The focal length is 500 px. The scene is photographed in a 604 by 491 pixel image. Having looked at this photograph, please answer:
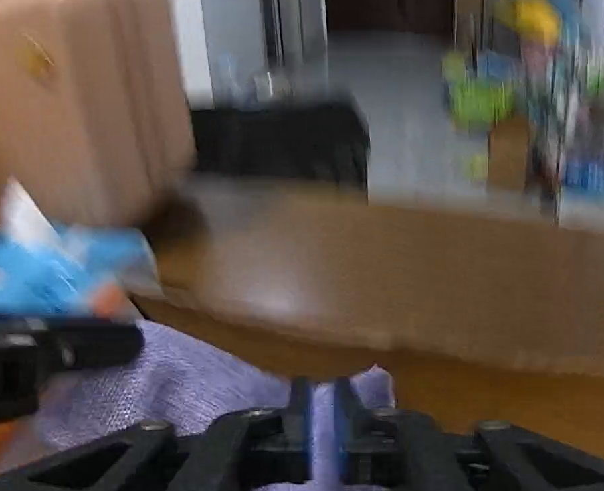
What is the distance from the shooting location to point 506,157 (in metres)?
1.806

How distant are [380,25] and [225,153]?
3.656m

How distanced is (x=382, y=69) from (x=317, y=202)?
3.384 metres

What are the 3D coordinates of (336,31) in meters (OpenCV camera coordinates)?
(0.300, -1.978, 4.294)

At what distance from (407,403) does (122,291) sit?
15.9 centimetres

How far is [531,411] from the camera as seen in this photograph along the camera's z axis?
8.14 inches

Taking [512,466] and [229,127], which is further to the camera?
[229,127]

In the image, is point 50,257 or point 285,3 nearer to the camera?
point 50,257

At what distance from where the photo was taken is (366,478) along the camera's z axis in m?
0.088

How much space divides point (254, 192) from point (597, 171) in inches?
60.30

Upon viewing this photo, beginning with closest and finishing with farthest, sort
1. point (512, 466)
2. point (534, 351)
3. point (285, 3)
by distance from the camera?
point (512, 466) < point (534, 351) < point (285, 3)

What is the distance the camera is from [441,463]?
0.074 meters

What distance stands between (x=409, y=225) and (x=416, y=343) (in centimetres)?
20.9

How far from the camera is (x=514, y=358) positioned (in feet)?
0.662

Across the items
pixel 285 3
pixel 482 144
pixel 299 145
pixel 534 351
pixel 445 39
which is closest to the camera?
pixel 534 351

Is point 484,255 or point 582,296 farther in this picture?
point 484,255

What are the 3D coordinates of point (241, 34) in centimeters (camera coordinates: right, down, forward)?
(-38.1, -130.1, 286.9)

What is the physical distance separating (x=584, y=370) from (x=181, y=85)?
0.393 metres

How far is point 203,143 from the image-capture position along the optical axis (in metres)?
1.090

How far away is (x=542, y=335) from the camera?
0.969 ft

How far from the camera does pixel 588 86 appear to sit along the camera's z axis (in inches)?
58.04

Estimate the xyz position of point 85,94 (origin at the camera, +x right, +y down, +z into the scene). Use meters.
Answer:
(-0.156, -0.109, 0.323)

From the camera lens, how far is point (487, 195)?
6.285 ft
